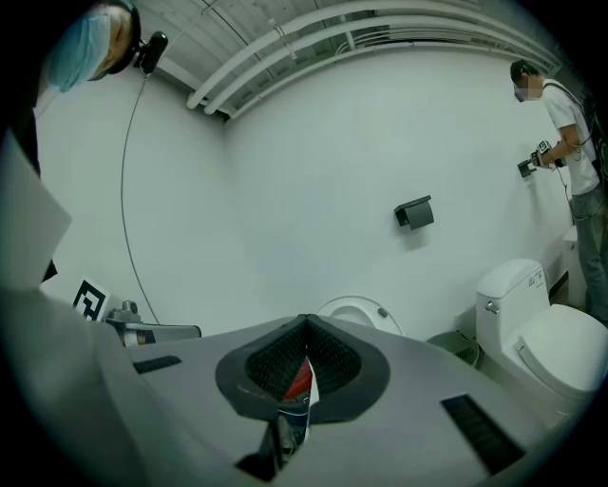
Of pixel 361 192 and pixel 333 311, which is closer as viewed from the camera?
pixel 333 311

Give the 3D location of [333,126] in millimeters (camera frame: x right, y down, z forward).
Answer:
(186, -798, 817)

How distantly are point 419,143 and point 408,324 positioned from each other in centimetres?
109.1

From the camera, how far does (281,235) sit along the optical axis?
3.167ft

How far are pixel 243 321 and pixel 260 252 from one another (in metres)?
0.501

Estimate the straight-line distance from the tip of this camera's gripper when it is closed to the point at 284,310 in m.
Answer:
0.974

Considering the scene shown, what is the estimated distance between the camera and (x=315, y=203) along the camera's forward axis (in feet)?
2.869

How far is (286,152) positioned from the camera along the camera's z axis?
3.114ft

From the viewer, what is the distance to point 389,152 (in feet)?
2.309

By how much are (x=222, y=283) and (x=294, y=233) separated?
1.872 ft

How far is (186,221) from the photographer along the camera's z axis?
0.722 meters

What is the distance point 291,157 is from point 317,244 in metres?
0.652

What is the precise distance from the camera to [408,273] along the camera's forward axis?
2.258 ft

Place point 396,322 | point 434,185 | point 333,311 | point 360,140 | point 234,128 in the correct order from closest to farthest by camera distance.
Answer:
point 396,322, point 333,311, point 434,185, point 360,140, point 234,128

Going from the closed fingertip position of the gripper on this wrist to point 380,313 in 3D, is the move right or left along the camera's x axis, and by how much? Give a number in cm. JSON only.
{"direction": "right", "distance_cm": 27.2}

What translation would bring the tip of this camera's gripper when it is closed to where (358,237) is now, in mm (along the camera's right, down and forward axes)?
(302, -88, 681)

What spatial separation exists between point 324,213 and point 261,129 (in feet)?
3.202

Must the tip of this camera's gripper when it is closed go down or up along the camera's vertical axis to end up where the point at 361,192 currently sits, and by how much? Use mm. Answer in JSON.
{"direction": "up", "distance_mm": 347}

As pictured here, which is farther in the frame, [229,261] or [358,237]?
[229,261]

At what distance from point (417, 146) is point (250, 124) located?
1.409 meters

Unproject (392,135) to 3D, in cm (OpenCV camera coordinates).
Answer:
(53.3, -66.9, 68.5)

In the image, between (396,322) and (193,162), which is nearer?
(396,322)

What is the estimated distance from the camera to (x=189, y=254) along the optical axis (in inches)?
27.08

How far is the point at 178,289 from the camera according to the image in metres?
0.569

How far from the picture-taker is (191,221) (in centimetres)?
75.1

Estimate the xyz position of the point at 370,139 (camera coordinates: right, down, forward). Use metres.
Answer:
(0.401, -0.650, 0.737)

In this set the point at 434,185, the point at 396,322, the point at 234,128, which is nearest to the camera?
the point at 396,322
